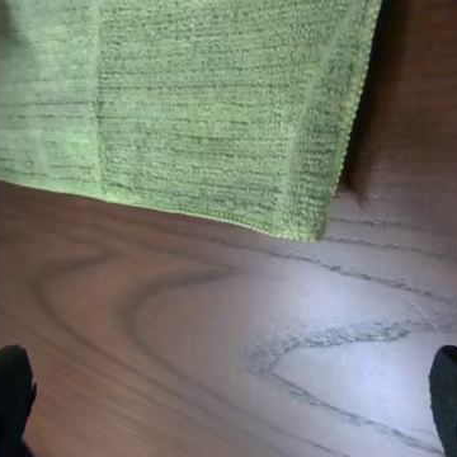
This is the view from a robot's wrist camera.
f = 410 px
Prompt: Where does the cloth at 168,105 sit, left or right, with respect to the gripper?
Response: Left.

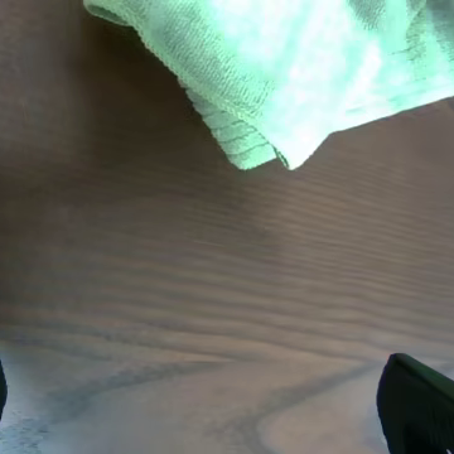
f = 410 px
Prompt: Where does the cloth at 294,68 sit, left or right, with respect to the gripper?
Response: Right.

